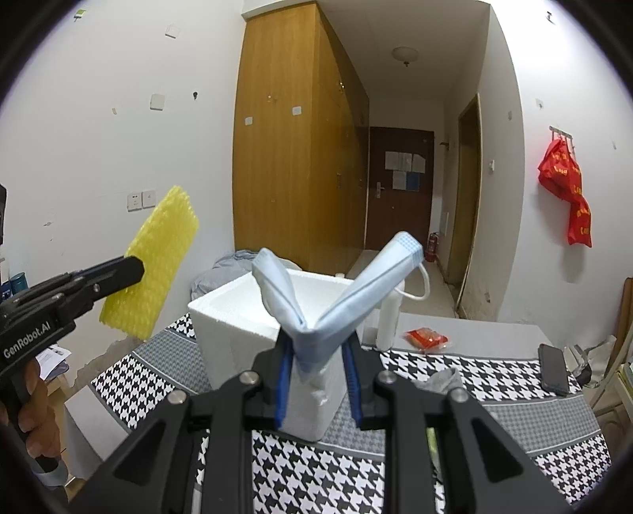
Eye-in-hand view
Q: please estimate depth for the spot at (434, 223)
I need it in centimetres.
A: 349.3 cm
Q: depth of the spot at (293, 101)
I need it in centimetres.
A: 126.4 cm
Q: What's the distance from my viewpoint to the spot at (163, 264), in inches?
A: 6.0 in
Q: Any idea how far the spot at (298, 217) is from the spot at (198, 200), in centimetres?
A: 64.2 cm
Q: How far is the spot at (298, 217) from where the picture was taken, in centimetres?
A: 150.3 cm
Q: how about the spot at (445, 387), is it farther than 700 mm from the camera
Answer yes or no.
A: no
